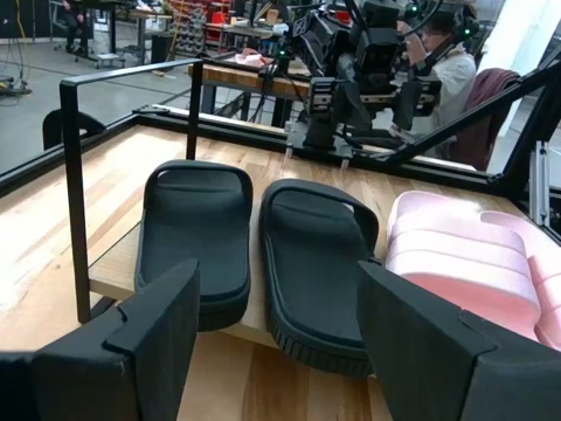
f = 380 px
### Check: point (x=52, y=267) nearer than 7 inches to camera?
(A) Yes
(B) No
B

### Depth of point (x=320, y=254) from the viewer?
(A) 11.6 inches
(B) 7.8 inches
A

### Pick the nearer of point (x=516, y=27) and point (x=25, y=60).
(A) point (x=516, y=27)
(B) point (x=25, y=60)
A

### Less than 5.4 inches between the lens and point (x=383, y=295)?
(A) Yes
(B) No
A

